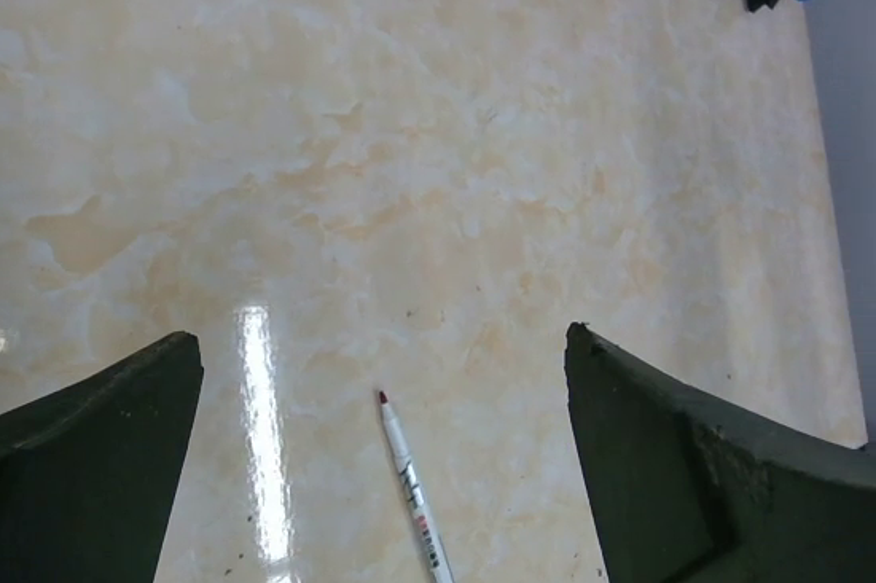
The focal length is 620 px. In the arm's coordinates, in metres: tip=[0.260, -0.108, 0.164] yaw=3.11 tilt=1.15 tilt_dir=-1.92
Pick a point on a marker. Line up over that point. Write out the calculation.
Marker: at (441, 582)
Where the gripper would land: (186, 361)
Gap right in the picture ~ 0.141 m
Gap up in the picture ~ -0.114 m
Picture right, in the arm's axes = (cos(yaw), sin(yaw)) = (cos(3.11), sin(3.11)) = (-1.000, 0.032)
Picture up, in the arm's axes = (-sin(yaw), cos(yaw)) = (-0.032, -1.000)
Move = gap right * picture right + gap up * picture up = 0.141 * (-1.000, 0.032) + (-0.114) * (-0.032, -1.000) = (-0.137, 0.119) m
Goal = tip + move = (0.260, -0.108) + (-0.137, 0.119) = (0.123, 0.011) m
Length of the move = sqrt((-0.137)**2 + 0.119**2) = 0.181 m
Lined up before moving (within 0.02 m)? 0.181 >= 0.02, so no
